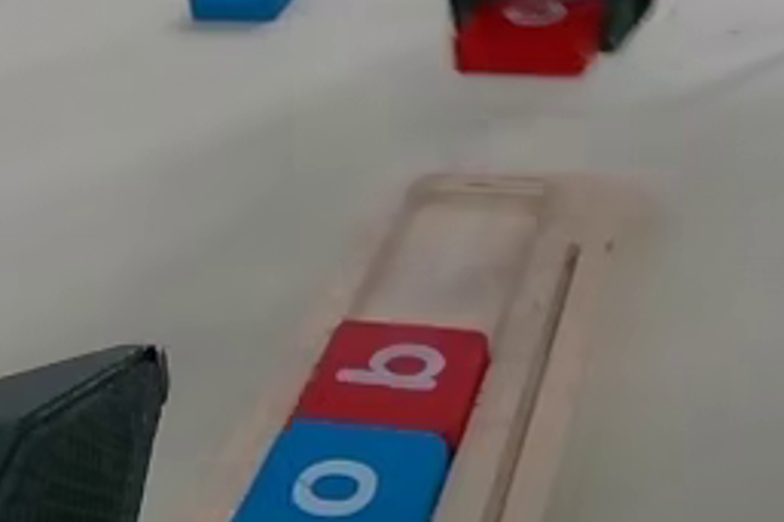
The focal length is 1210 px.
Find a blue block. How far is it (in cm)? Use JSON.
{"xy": [343, 489], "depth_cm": 20.3}
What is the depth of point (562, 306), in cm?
25.6
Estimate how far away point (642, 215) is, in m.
0.299
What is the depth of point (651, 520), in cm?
22.2
